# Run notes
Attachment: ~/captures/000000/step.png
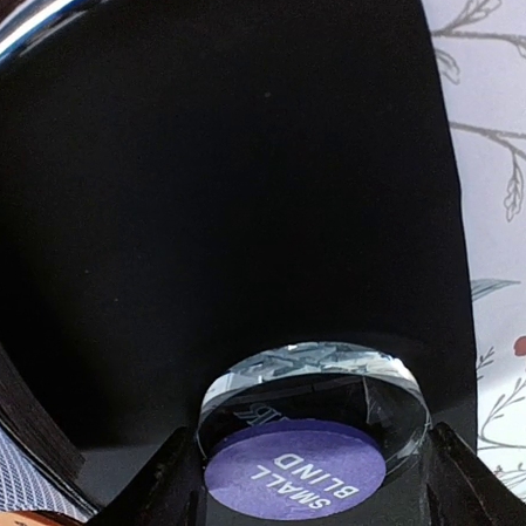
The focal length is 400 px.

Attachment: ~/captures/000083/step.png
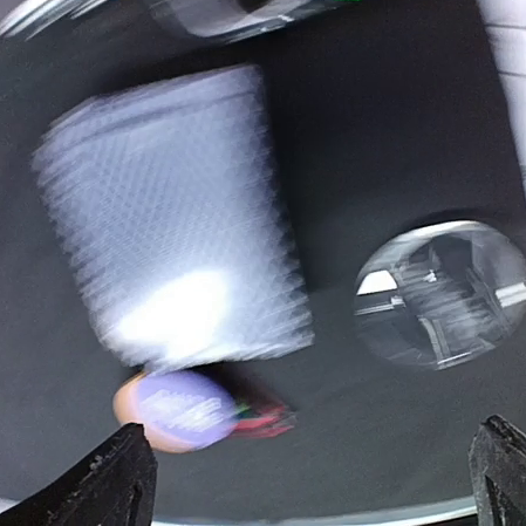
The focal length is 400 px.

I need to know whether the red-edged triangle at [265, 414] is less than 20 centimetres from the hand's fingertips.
yes

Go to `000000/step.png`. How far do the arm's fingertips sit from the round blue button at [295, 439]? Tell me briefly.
Distance is 1.7 centimetres.

